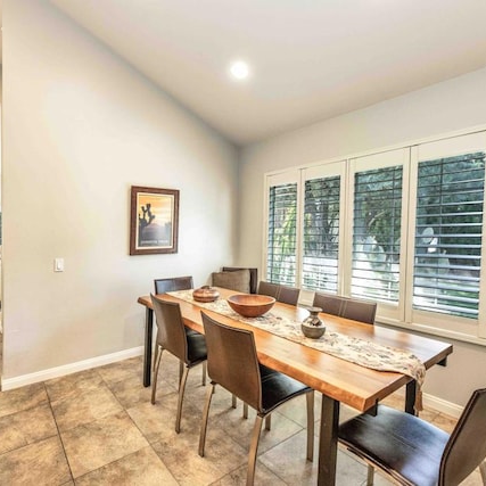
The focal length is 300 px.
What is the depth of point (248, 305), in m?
2.160
